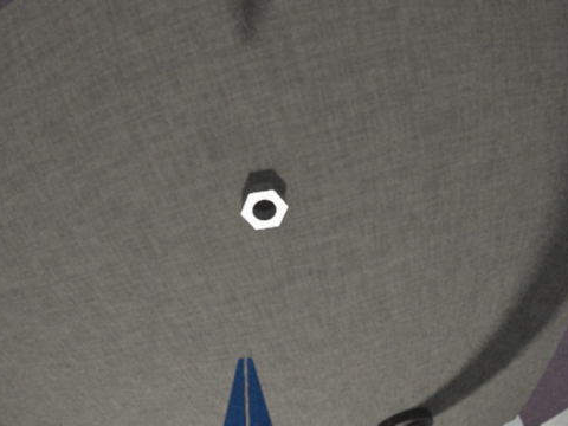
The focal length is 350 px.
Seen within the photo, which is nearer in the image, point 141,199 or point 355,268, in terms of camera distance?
point 141,199

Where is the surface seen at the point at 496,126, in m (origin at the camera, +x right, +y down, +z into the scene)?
(0.161, -0.064, 0.224)

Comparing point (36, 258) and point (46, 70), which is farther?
point (36, 258)

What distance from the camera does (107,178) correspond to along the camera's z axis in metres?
0.21

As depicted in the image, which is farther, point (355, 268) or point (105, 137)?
point (355, 268)

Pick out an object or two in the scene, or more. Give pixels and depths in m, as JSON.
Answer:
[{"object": "nut", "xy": [265, 215], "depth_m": 0.233}]

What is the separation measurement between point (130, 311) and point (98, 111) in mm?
172

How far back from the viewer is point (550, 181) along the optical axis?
10.05 inches

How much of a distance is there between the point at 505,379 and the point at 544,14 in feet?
1.63

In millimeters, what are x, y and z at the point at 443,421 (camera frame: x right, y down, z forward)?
(271, 342, 466)

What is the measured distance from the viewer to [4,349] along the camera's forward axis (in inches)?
11.49

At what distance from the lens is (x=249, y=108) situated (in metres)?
0.20

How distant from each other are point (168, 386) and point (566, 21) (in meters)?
0.51

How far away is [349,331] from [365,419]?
0.677 ft

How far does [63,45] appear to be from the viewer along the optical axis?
16.6 centimetres

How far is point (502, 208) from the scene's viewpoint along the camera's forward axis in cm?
26.2

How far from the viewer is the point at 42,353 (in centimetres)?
29.6

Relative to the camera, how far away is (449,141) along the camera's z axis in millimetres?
227
